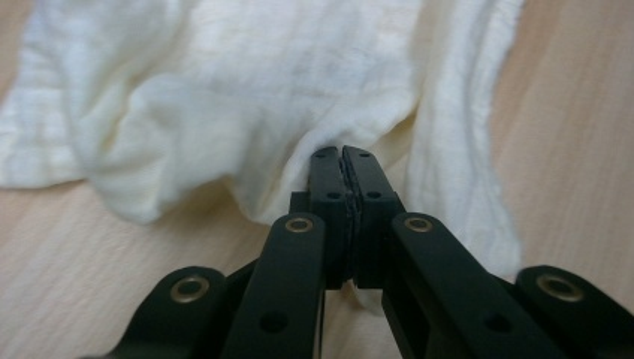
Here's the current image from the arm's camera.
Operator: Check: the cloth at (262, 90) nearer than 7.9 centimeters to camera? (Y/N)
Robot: N
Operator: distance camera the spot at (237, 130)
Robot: 9.6 centimeters
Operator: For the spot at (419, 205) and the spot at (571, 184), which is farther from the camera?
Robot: the spot at (571, 184)
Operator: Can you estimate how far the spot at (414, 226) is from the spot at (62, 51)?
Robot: 11.4 centimeters
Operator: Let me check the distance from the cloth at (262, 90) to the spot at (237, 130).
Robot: 1.9 centimeters
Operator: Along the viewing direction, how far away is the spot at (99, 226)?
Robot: 10.2 centimeters
